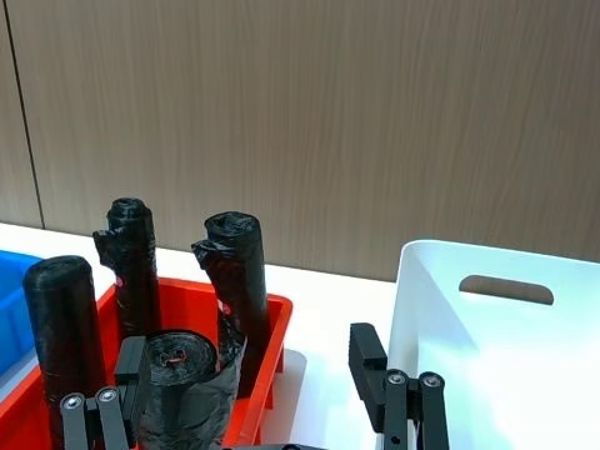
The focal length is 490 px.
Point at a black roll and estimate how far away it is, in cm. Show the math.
Position in the image: (58, 284)
Endpoints: (39, 361), (101, 351)
Size in the image = √((101 - 39)² + (361 - 351)²) = 63 px
Physical size ≈ 4.2 cm
Distance = focal length × physical size / size in the image = 490 × 4.2 / 63 = 32.7 cm
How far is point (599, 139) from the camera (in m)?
0.493
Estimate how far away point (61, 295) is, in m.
0.319
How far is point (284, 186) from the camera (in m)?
0.617
